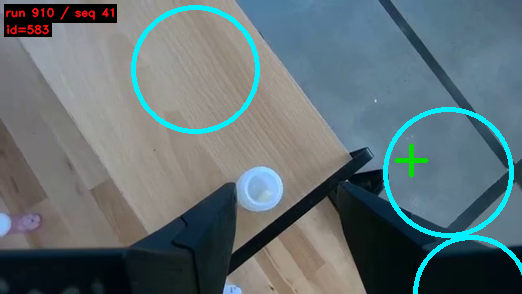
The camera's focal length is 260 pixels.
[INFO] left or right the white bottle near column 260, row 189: Left
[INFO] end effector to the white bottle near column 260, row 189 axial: 0.06 metres
